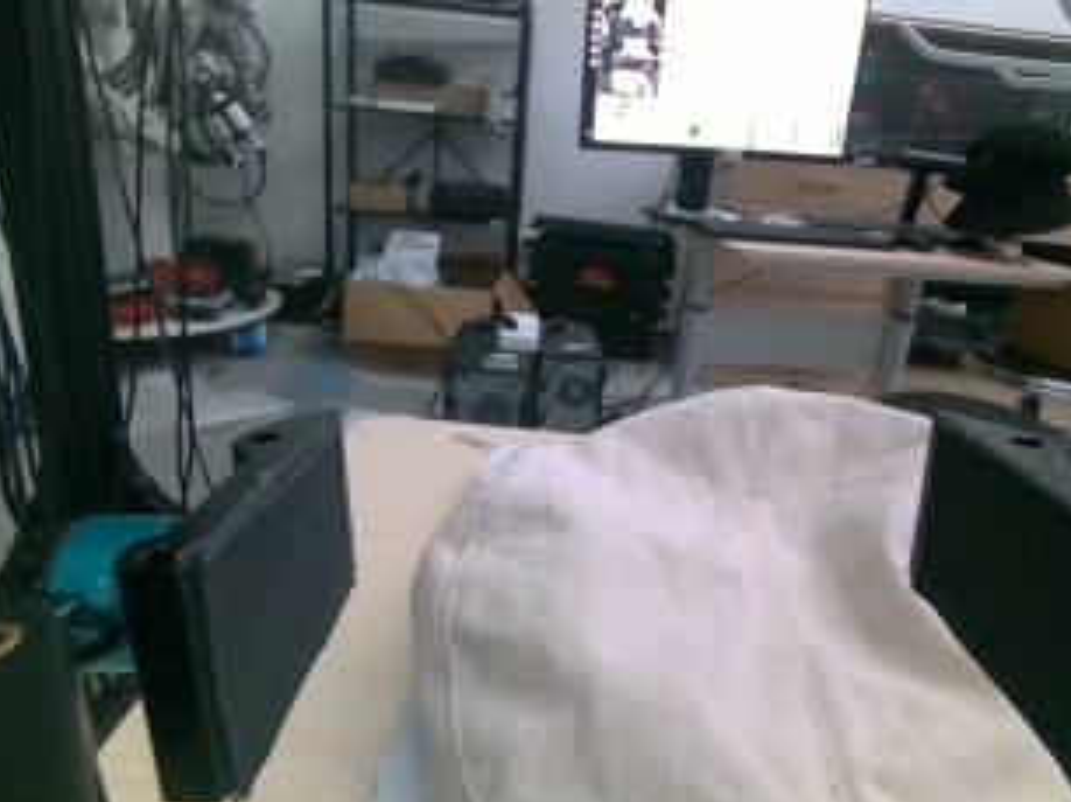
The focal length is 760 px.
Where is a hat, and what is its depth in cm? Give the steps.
Pixel: (1027, 155)
Edges: (1018, 124), (1018, 232)
Span in the image = 232 - 124 = 108 px
True span ≈ 21.5 cm
Distance = focal length × true span / span in the image = 760 × 21.5 / 108 = 151.3 cm
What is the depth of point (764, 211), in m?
2.531
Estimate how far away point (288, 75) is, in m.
3.039
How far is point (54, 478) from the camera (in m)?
1.048
